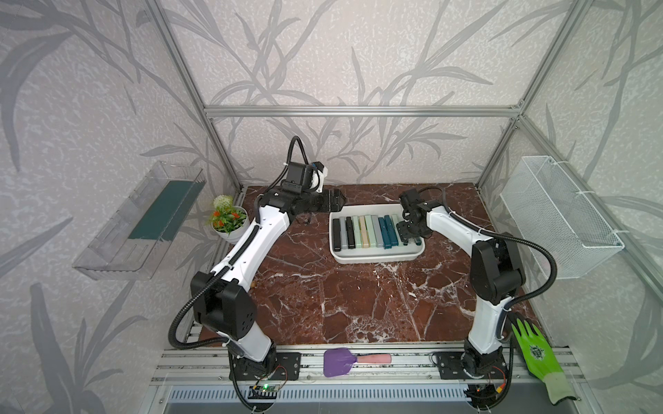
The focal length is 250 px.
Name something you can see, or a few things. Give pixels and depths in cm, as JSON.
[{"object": "beige folded pliers", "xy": [365, 242], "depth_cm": 99.1}, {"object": "pale green folded pliers", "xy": [368, 219], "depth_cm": 106.0}]
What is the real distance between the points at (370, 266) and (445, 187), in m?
0.566
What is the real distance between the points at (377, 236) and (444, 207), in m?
0.383
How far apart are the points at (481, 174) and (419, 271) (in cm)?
60.7
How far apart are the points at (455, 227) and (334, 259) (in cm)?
49.6
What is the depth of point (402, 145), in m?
1.111
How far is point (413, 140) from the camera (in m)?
1.092
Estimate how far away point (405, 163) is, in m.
1.184
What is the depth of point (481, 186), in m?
1.249
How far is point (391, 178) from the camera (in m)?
1.256
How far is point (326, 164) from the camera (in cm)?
118.3
